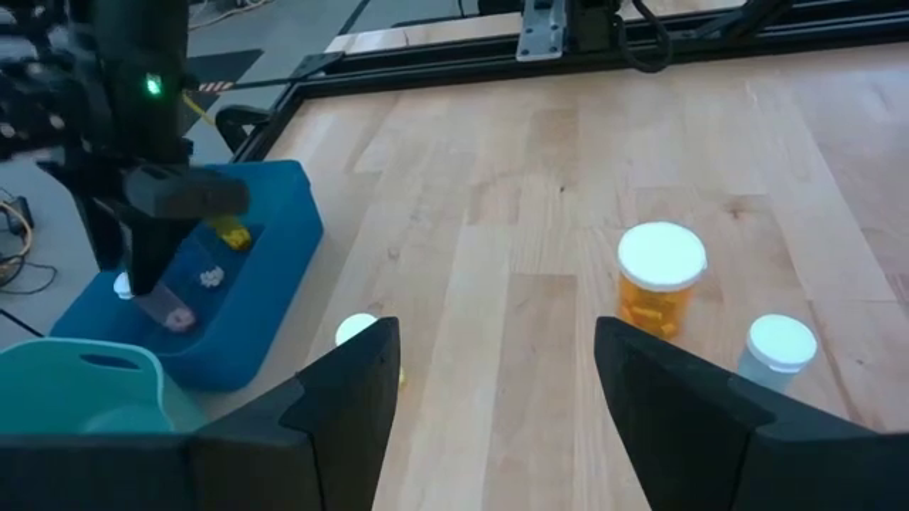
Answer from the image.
sideways and up-down gripper shift to the bottle near (781, 348): 138 mm to the right / 54 mm down
left or right from the jaws to the blue bin near (213, 355): Left
fingertip plane to the bottle near (781, 348): 86 mm
the blue bin near (213, 355) vertical alignment error from the gripper's centerline, hand camera: 100 mm down
